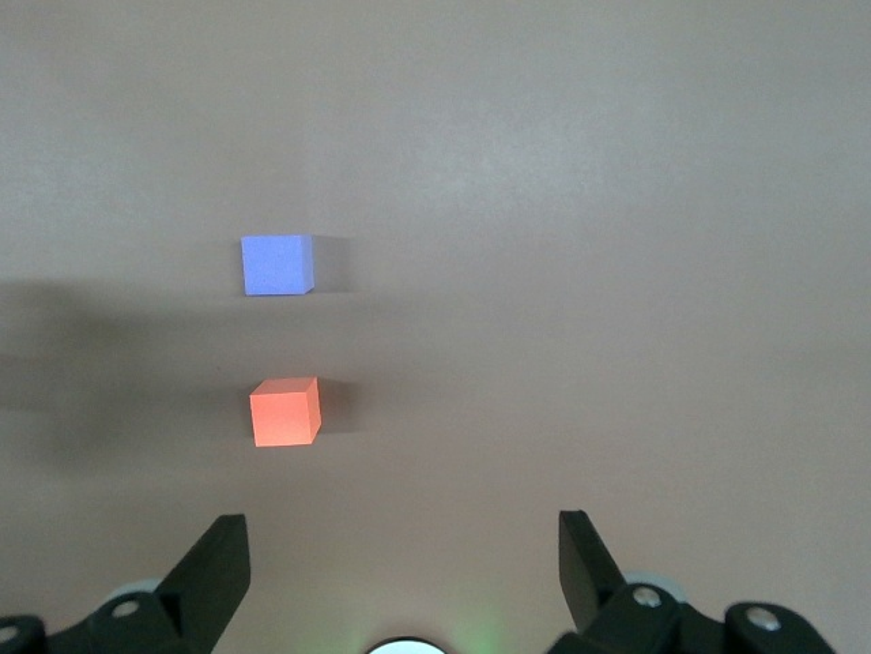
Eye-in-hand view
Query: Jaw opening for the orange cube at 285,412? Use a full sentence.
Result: Side to side, the width of the orange cube at 285,412 is about 7.1 cm.
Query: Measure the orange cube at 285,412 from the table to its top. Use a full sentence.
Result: As it sits, the orange cube at 285,412 is 5.8 cm tall.
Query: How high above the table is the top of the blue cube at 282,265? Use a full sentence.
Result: Measured up from the table, the highest point of the blue cube at 282,265 is at 5.7 cm.
